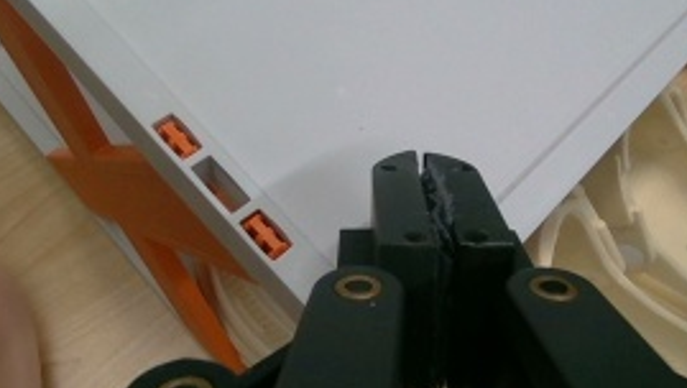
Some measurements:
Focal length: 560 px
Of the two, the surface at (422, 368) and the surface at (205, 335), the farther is the surface at (205, 335).
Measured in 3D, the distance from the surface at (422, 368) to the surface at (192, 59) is 7.8 centimeters.
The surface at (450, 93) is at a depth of 12.7 centimeters.
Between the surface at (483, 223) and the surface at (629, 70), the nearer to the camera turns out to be the surface at (483, 223).
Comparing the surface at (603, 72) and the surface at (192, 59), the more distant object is the surface at (603, 72).
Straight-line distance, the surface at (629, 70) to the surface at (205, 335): 18.3 centimeters.
